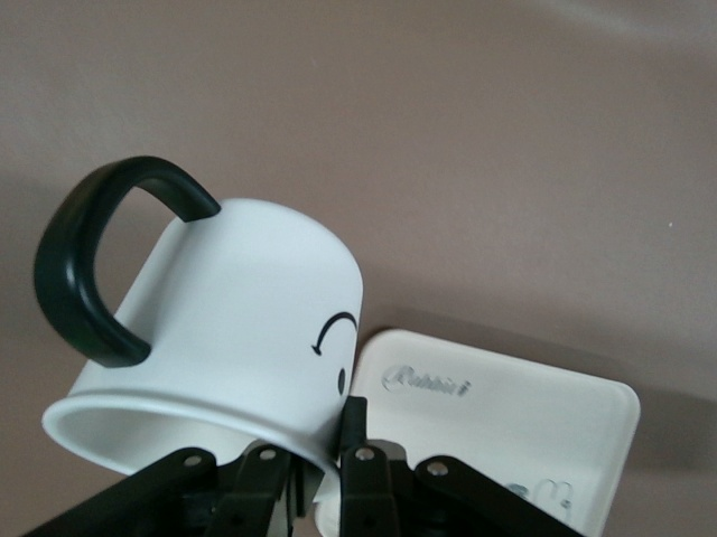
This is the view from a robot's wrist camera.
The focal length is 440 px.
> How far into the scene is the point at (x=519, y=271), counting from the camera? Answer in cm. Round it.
Estimated at 42cm.
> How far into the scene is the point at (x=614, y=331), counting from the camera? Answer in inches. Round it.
Estimated at 18in.
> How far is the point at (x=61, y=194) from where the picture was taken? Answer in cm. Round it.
Around 35cm.
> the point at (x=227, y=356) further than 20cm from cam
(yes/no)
no
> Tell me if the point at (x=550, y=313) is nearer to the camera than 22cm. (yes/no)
no
